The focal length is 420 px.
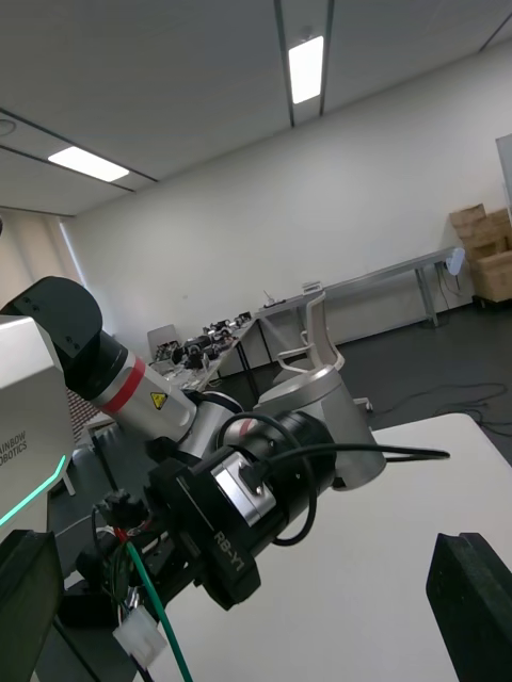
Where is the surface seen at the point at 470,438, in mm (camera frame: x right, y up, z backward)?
(549, -240, -1035)

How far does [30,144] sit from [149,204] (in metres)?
1.966

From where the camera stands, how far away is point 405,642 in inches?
23.24

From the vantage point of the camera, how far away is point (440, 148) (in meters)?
4.478

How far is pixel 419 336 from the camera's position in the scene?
4.522 metres

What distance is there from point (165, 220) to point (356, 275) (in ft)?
7.897

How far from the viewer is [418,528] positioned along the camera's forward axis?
79.9cm

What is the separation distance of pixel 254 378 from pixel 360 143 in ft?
9.397

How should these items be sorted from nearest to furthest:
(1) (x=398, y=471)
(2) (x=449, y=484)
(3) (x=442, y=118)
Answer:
(2) (x=449, y=484)
(1) (x=398, y=471)
(3) (x=442, y=118)

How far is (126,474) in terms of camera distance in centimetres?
340.6

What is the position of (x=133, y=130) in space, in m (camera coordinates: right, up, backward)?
(-1.007, 1.838, -3.610)

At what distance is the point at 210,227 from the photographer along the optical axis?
16.643ft

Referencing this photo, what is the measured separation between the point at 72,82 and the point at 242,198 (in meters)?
2.506

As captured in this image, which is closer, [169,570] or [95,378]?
[169,570]

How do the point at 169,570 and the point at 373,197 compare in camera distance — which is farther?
the point at 373,197

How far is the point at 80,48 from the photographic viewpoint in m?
2.403

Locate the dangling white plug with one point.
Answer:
(138,644)

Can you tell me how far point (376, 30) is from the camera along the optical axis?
10.694 feet
